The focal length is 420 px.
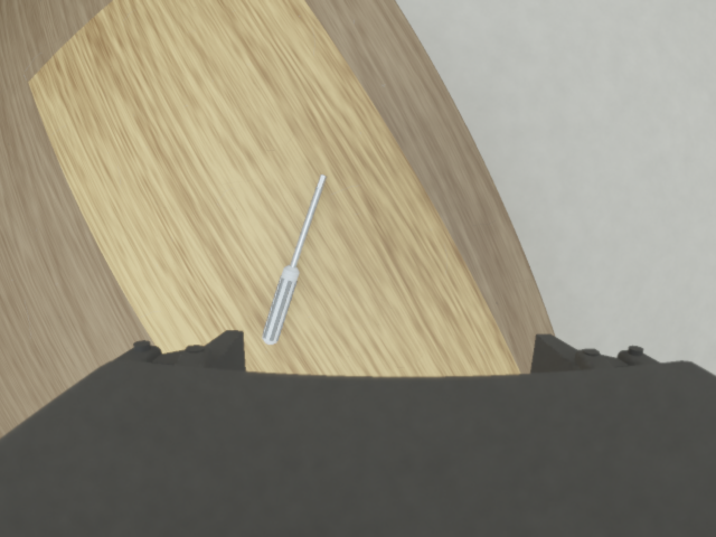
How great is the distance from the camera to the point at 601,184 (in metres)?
1.030

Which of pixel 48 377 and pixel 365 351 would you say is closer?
pixel 365 351

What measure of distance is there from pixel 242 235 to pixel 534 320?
0.250 metres

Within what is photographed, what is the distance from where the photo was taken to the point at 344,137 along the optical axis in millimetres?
307

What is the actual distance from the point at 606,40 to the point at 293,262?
1.218 metres

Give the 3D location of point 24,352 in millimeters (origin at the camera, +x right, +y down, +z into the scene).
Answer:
(-375, 95, 356)

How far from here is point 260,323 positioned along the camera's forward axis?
335mm

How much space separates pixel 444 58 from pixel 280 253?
912 mm

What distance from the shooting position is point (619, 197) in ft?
3.390

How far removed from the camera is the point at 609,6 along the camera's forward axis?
93.2 cm

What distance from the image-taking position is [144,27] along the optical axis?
29.4 cm

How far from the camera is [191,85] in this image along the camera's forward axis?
30.3 centimetres

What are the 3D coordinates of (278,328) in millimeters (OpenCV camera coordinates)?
(-63, 47, 323)

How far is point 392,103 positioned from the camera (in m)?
0.302

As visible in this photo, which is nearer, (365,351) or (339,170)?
(339,170)

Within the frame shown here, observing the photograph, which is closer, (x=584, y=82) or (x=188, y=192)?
(x=188, y=192)

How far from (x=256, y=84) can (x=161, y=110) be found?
8.7 cm
